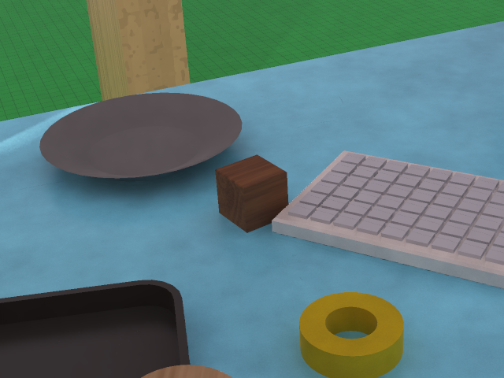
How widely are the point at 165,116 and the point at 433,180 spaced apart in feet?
0.96

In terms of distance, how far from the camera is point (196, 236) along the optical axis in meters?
0.66

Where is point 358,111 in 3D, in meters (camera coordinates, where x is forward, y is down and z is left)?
(0.852, -0.078, -0.107)

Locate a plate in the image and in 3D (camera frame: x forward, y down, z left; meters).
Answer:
(140,136), at (0.822, -0.051, 0.108)

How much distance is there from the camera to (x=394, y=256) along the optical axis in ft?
1.99

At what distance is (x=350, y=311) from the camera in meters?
0.54

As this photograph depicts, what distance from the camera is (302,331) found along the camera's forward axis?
1.700 ft

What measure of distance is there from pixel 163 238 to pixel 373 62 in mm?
414

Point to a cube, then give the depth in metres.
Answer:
(251,192), 0.646 metres

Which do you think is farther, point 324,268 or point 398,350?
point 324,268

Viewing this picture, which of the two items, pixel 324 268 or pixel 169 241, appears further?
pixel 169 241

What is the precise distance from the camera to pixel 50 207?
71.7cm

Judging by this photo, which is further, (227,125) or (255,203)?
(227,125)

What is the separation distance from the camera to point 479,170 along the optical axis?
0.73m

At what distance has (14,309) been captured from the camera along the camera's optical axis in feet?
1.86

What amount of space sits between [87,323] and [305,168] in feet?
0.87

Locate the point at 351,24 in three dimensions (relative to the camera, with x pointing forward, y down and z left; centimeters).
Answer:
(333.9, -64.4, -39.1)

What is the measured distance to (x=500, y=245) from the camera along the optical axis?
592 mm

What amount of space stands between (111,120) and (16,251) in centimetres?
22.4
